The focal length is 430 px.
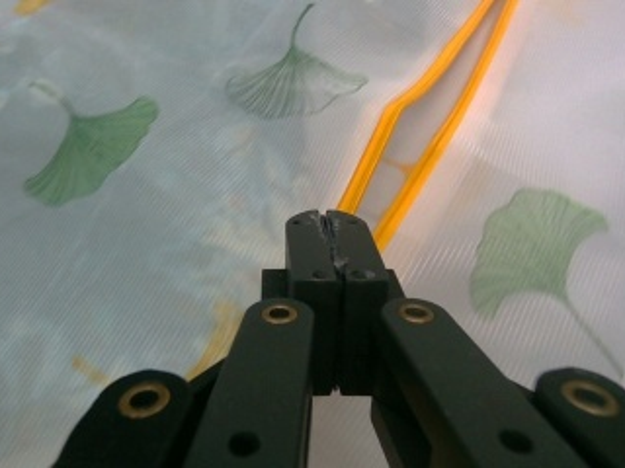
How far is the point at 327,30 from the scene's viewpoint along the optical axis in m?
0.199

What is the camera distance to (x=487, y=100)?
18.2 centimetres

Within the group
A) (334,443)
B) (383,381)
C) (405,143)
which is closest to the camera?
(383,381)

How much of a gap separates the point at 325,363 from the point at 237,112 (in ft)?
0.431

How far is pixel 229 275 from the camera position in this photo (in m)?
0.152

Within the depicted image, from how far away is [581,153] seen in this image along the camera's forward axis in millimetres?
166

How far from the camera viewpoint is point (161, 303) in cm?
14.9

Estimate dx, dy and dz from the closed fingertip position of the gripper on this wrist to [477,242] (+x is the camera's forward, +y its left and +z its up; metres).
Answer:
(0.038, -0.053, 0.003)

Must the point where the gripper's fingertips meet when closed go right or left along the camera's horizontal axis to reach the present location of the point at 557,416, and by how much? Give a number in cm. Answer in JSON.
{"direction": "right", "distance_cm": 2.5}

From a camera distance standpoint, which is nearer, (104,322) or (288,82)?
(104,322)

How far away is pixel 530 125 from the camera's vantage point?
6.90 inches

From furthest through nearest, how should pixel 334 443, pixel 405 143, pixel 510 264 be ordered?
pixel 405 143, pixel 510 264, pixel 334 443

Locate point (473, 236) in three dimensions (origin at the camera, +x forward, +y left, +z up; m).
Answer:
(0.152, -0.057, -0.001)

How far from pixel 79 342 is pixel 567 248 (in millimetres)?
171

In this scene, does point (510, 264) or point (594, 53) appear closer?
point (510, 264)

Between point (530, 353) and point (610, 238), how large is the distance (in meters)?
0.052

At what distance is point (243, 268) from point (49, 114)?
11.1 cm

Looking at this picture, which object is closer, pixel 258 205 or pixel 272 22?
pixel 258 205

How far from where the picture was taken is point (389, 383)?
0.071m

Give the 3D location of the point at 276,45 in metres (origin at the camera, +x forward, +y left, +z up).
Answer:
(0.194, 0.017, 0.087)

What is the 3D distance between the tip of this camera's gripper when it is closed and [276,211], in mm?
53

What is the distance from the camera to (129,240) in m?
0.165

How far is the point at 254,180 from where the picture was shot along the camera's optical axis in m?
0.166

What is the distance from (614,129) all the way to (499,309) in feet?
0.306

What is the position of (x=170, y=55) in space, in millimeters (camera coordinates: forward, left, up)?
(193, 66, 83)

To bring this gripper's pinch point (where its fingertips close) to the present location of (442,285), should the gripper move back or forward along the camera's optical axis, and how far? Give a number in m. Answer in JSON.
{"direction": "forward", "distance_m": 0.031}

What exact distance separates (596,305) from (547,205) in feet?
0.126
